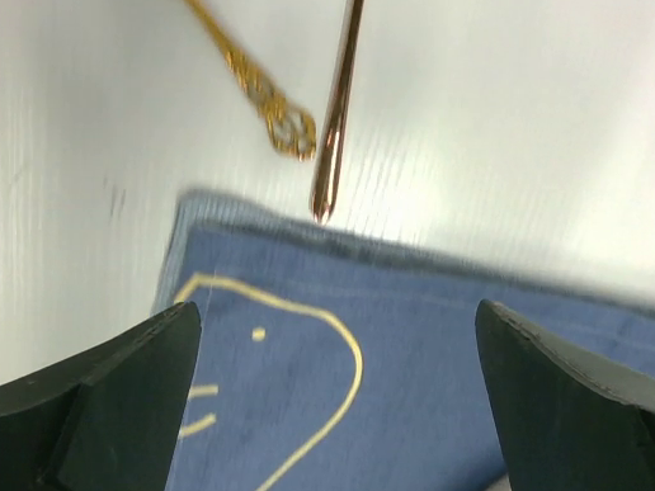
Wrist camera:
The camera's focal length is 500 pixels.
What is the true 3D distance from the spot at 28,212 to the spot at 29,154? 1.0 inches
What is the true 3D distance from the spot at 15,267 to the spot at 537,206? 9.9 inches
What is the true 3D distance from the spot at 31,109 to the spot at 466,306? 8.8 inches
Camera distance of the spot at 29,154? 7.7 inches
